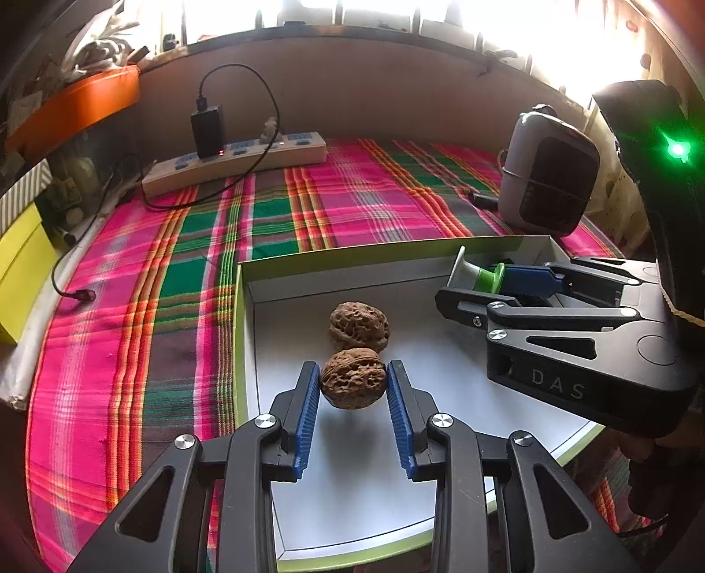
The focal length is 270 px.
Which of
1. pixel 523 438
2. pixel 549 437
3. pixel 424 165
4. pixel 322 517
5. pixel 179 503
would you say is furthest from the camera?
pixel 424 165

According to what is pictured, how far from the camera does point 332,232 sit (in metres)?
0.21

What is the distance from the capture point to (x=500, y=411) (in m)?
0.13

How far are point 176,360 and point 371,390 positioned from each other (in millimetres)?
116

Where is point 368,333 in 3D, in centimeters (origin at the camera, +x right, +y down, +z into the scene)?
(0.8, 1.6, 12.9)

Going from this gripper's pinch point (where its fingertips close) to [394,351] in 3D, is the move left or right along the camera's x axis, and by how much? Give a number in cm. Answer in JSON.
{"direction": "right", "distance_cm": 2.4}

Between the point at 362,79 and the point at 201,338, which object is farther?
the point at 362,79

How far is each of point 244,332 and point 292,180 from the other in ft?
0.71

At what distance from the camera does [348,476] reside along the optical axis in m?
0.10

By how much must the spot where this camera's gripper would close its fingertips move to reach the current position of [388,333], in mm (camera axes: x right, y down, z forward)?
(19, -17, 5)

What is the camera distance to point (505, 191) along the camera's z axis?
0.23 meters

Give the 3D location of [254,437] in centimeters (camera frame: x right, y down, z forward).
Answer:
(-2.9, 4.1, 6.9)

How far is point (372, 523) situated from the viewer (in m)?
0.09

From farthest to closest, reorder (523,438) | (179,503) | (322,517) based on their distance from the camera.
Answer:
(322,517) > (523,438) > (179,503)

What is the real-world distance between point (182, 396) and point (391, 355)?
120mm

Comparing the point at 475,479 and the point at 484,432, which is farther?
the point at 484,432

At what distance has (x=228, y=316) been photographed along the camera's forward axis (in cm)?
15.7

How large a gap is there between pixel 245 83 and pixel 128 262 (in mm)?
351

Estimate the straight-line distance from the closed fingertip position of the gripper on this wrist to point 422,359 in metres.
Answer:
0.04

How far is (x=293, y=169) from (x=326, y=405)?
0.28 metres

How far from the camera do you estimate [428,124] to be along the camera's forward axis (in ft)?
1.42

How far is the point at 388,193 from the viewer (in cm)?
27.2

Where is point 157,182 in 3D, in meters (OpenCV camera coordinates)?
(-0.250, -0.151, 0.258)

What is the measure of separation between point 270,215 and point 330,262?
11.2cm

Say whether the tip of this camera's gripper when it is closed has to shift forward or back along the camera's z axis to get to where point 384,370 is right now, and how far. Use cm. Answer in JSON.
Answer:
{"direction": "back", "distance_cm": 1.8}

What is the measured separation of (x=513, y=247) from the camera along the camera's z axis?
18.3cm

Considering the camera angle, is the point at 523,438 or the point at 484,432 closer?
the point at 523,438
